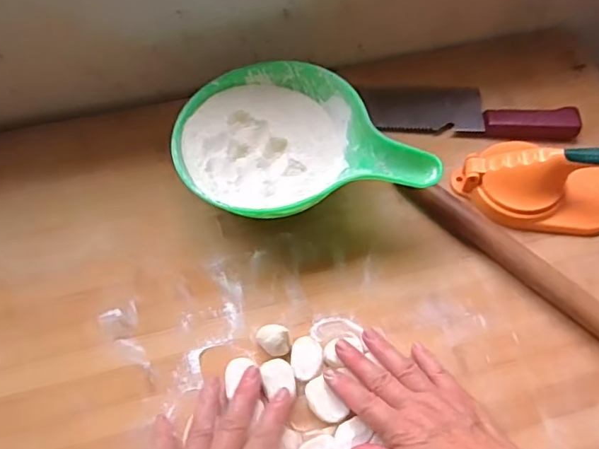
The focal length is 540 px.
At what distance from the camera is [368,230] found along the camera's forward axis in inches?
20.05

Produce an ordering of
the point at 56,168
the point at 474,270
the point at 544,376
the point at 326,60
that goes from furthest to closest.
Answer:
the point at 326,60 → the point at 56,168 → the point at 474,270 → the point at 544,376

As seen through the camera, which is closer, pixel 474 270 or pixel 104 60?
pixel 474 270

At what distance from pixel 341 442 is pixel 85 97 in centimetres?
43.9

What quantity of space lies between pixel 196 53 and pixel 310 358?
0.339m

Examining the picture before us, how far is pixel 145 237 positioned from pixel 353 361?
0.232 m

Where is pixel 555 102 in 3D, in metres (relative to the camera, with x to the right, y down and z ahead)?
(0.270, -0.128, 0.562)

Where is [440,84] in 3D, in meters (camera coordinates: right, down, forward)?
(0.161, -0.158, 0.620)

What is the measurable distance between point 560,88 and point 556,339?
285 mm

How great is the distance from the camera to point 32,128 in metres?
0.595

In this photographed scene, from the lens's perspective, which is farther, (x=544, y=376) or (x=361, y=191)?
(x=361, y=191)

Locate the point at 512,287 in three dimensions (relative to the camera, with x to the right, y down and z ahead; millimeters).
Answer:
(193, 57, 475)

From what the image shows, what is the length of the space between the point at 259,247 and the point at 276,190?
0.056 m

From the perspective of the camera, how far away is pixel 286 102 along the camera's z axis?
21.31 inches

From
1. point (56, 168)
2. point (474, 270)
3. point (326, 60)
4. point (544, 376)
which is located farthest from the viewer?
point (326, 60)

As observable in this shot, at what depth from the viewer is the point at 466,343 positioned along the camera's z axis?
1.482 feet

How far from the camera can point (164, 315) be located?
1.581 feet

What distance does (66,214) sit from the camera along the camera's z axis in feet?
1.768

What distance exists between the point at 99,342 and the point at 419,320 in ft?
0.904

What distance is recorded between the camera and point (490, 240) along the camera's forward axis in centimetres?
48.2

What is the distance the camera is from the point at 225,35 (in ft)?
1.876

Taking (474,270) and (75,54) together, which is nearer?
(474,270)

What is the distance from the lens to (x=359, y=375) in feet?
1.377
